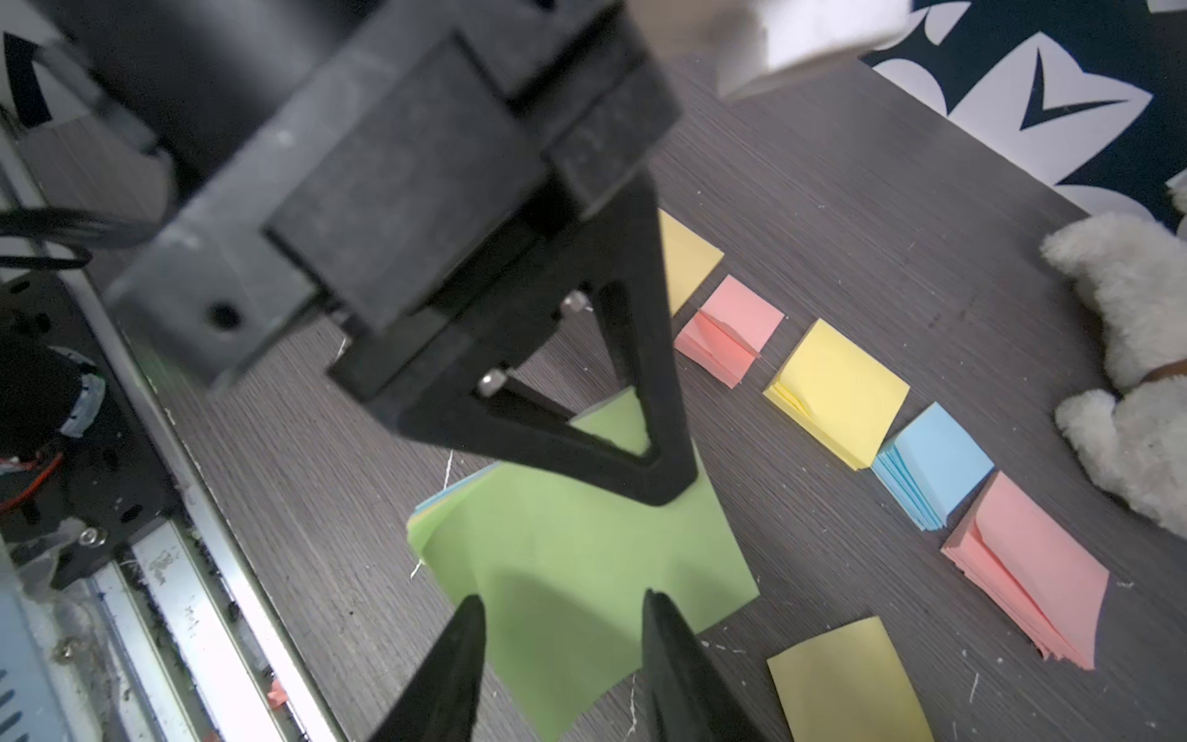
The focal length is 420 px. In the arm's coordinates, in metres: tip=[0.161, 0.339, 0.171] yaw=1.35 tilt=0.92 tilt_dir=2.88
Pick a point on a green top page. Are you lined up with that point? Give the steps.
Green top page: at (578, 558)
Going straight down, the gripper lands at: (571, 609)
Offset right in the picture ≈ 0.002 m
Offset up in the picture ≈ 0.011 m
Picture right, in the arm's axes = (cos(yaw), sin(yaw)) = (cos(1.35), sin(1.35)) = (0.219, 0.976)
Picture up, in the arm's axes = (-sin(yaw), cos(yaw)) = (-0.976, 0.219)
Move = offset right · picture right + offset up · picture up = 0.002 · (0.219, 0.976) + 0.011 · (-0.976, 0.219) = (-0.010, 0.004) m
Goal = tip + move = (0.161, 0.339) + (-0.010, 0.004) = (0.151, 0.343) m
Length of the move = √((-0.010)² + 0.004²) = 0.011 m
Lined up (within 0.02 m)? 0.011 < 0.02, so yes
